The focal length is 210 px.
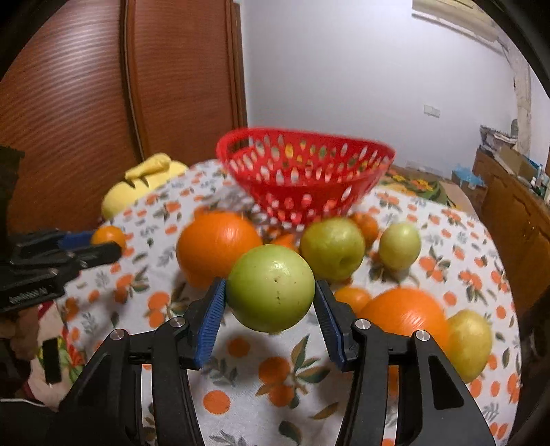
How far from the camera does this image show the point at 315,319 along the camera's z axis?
0.17 m

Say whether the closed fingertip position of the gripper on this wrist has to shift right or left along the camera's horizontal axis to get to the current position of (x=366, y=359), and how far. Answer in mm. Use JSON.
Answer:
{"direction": "right", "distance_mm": 32}

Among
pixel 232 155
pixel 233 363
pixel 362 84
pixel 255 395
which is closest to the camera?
pixel 255 395

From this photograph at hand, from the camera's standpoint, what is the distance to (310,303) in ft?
0.34

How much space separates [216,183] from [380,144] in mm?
309

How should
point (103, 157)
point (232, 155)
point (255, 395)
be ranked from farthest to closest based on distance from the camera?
point (103, 157) → point (232, 155) → point (255, 395)

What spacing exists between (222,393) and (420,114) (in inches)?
89.09

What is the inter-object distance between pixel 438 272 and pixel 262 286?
239 mm

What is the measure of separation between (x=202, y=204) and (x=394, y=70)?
6.832ft

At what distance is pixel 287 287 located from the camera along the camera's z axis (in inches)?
3.74

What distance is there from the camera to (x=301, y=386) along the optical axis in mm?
127

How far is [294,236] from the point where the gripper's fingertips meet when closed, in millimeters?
145

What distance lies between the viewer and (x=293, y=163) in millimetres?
378

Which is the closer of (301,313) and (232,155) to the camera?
(301,313)

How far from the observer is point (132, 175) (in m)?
0.61

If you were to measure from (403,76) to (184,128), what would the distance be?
6.220 feet

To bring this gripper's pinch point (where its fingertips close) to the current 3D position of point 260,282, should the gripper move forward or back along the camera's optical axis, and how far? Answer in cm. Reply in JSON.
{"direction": "back", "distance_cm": 3.4}

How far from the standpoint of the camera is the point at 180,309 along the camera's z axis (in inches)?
7.38

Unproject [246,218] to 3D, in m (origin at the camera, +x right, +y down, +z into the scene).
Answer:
(-0.034, -0.014, 0.309)

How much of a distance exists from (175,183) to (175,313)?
1.069 ft

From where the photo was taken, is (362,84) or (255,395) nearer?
(255,395)

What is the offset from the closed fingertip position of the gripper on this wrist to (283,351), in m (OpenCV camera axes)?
(0.010, 0.066, 0.024)

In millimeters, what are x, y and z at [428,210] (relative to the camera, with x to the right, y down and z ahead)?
(289, -31, 303)

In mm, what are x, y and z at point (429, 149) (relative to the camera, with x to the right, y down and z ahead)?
(1572, -766, 1533)

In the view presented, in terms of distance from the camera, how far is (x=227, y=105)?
114.2 cm

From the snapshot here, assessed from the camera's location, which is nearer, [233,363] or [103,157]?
[233,363]

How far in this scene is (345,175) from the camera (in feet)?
1.10
